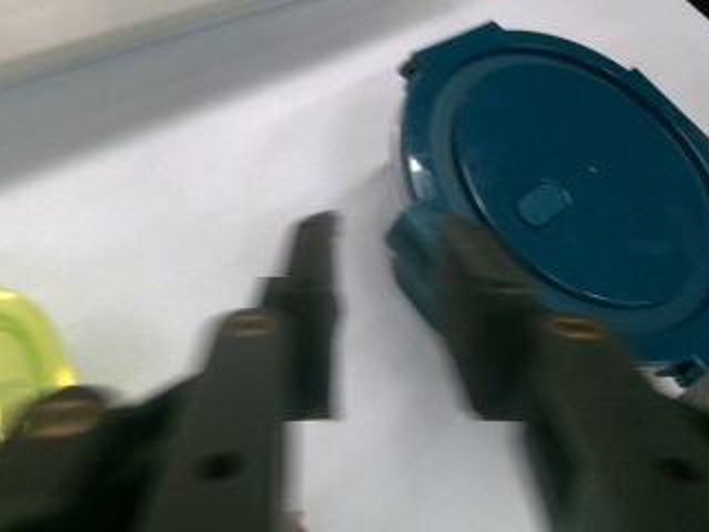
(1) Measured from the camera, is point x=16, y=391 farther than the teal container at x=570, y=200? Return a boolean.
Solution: false
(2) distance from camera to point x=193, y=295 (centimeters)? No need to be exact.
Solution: 19 cm
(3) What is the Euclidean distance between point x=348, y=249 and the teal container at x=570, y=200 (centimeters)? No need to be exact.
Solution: 10 cm
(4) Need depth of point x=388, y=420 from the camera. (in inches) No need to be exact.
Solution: 8 in
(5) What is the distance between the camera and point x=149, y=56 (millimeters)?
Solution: 237 mm
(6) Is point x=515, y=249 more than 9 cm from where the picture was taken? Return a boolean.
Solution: true
